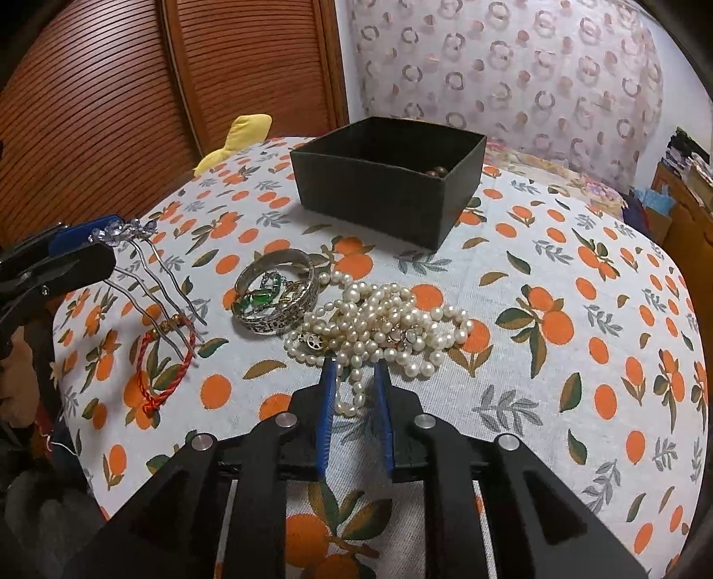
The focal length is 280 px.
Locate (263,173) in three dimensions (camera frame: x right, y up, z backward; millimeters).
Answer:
(-117, 163, -311)

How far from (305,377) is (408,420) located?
70mm

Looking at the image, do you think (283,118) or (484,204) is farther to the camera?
(283,118)

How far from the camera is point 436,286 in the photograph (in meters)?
0.165

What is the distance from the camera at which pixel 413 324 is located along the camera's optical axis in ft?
0.444

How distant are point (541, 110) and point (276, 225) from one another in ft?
6.654

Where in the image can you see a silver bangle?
[276,293]

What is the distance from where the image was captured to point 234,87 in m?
0.654

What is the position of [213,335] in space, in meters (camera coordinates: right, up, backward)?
(-0.090, -0.022, -0.157)

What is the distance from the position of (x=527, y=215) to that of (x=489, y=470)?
0.752 feet

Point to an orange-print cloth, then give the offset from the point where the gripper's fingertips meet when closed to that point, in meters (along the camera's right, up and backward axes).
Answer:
[579, 312], offset (0.149, 0.029, -0.010)

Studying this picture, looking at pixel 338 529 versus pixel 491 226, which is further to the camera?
pixel 491 226

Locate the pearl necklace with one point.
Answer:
(379, 324)

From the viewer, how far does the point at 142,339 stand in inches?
6.30

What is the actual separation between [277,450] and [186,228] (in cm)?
27.3

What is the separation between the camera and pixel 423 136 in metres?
0.235

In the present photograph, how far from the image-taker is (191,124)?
60.8cm

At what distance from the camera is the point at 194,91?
1.792 ft

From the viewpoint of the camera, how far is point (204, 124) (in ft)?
2.102

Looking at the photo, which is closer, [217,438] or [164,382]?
[217,438]
